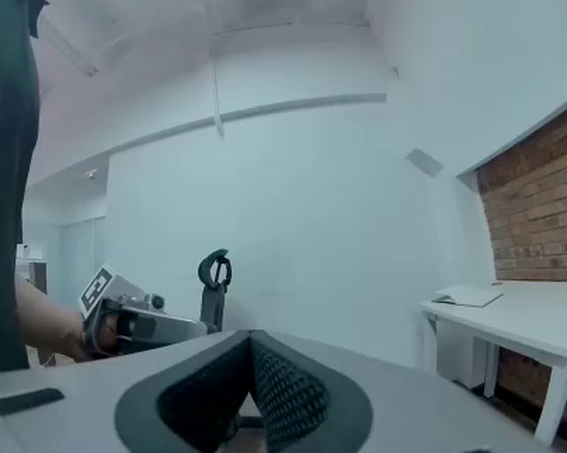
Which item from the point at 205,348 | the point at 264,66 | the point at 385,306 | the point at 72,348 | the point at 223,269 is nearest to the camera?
the point at 205,348

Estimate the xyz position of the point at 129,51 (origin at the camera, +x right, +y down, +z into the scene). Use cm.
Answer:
(-168.7, -205.6, 163.9)

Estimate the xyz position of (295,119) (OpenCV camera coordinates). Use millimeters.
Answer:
(95, -750, 1414)

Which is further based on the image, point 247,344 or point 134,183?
point 134,183

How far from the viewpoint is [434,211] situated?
127.0cm

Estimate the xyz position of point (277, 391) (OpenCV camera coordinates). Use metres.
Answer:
(-0.001, 0.072, 0.079)

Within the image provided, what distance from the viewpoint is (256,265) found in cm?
123.5

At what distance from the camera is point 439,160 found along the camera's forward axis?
1.173m

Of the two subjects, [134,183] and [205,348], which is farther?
[134,183]

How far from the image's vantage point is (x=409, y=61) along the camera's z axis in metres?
1.210

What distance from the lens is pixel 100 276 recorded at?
0.674 ft

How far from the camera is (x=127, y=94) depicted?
1.496m

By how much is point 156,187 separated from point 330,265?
1294 mm

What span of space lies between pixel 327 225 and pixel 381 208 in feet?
1.182

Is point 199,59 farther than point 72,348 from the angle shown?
Yes

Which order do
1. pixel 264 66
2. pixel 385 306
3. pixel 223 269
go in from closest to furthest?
1. pixel 223 269
2. pixel 385 306
3. pixel 264 66

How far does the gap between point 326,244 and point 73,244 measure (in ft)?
8.290

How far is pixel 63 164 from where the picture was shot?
140.4cm

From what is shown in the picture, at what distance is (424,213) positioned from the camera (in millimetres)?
1270

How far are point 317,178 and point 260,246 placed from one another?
55.5cm

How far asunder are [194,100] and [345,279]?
1.681m

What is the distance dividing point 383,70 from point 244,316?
2065mm

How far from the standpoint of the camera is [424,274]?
1.197 m
